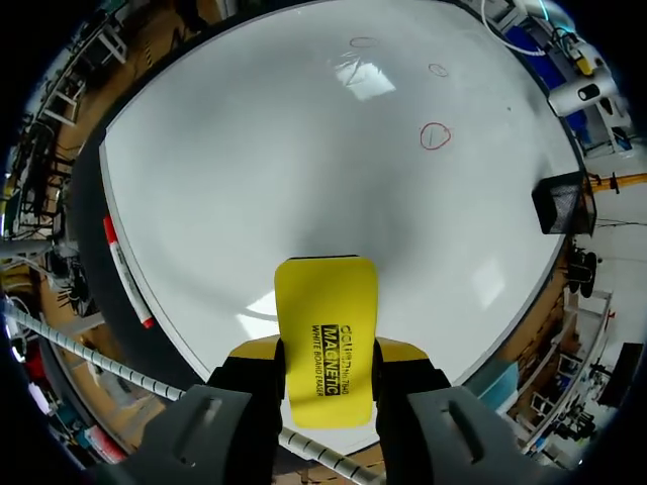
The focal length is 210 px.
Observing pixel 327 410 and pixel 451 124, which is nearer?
pixel 327 410

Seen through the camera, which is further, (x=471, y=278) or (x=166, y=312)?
(x=471, y=278)

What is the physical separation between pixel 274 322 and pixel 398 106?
9.63 inches

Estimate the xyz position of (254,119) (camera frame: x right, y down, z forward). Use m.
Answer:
(-0.071, -0.122, 0.168)

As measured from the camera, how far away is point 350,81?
175 millimetres

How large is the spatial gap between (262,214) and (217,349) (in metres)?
0.14

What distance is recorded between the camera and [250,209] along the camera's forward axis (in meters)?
0.17

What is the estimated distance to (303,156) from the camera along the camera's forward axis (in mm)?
173

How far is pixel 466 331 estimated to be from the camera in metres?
0.19

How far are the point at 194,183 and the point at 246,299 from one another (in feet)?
0.39

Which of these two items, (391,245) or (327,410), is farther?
(391,245)

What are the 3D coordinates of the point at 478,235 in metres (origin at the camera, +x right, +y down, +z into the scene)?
(0.161, -0.012, 0.188)

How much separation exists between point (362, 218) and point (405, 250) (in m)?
0.05

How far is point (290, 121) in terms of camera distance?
17.1cm

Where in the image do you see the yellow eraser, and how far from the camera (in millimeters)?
(326,338), 89 millimeters

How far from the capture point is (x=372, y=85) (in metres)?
0.18

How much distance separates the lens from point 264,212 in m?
0.17

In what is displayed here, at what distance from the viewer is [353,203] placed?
17.7 centimetres
